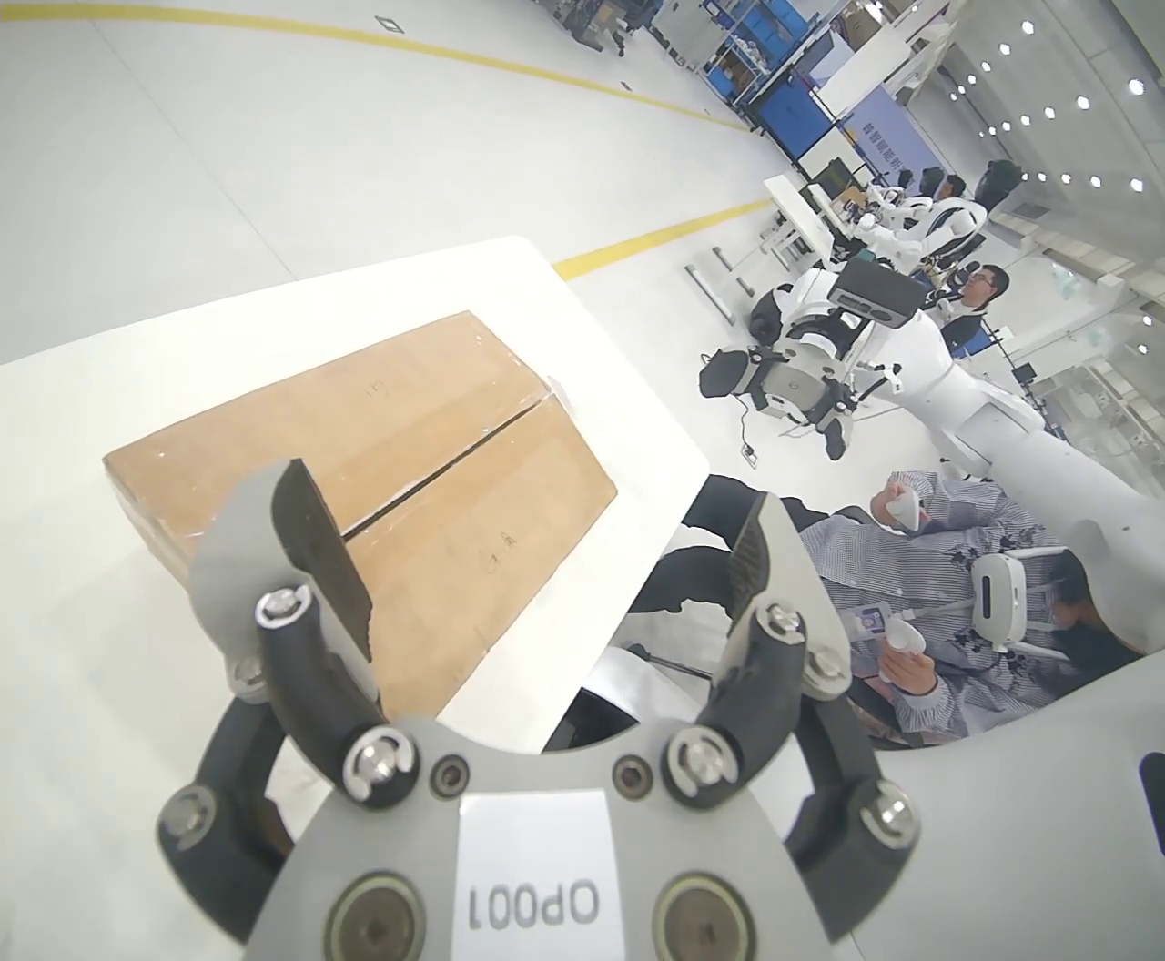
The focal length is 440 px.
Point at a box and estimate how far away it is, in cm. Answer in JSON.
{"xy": [459, 481], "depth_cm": 34.2}
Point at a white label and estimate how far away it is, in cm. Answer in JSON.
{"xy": [535, 892], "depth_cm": 4.8}
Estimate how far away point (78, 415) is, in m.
0.347
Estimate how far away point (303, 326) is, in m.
0.501
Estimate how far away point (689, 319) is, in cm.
266.4
